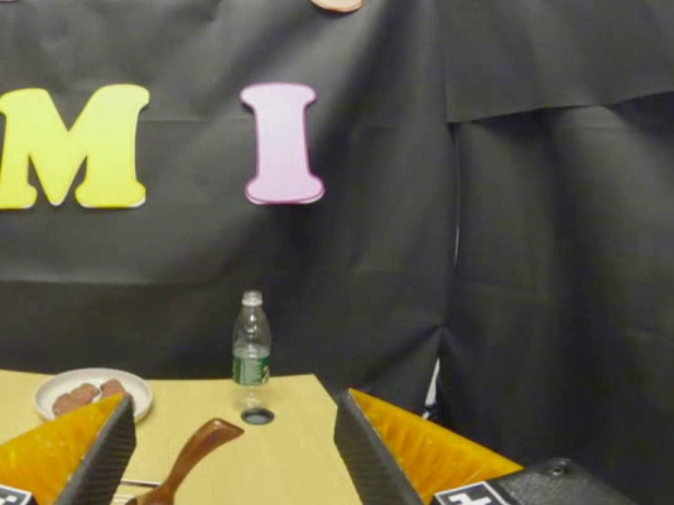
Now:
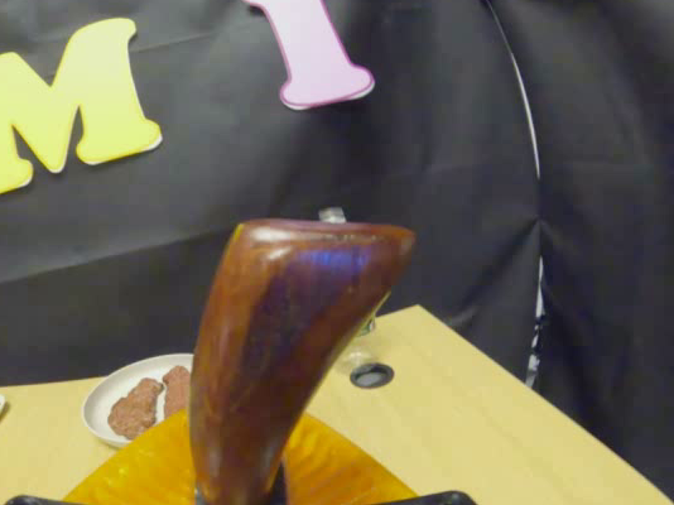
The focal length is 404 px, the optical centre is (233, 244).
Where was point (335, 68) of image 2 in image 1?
[295, 175]
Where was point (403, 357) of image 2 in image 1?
[285, 410]
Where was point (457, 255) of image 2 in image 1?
[360, 339]
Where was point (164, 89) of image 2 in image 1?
[158, 158]
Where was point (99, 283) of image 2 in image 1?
[64, 301]
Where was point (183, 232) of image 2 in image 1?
[142, 279]
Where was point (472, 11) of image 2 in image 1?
[436, 136]
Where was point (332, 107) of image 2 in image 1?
[285, 206]
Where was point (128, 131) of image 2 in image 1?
[119, 188]
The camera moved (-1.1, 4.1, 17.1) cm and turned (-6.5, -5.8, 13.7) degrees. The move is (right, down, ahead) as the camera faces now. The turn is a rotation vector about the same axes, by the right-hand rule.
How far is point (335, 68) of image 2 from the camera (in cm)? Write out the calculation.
Match in image 1: (295, 175)
Lens distortion: too large to triangulate
Estimated depth ~ 62.1 cm
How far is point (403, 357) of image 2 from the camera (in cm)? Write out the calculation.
Match in image 1: (285, 410)
Lens distortion: too large to triangulate
Estimated depth ~ 47.8 cm
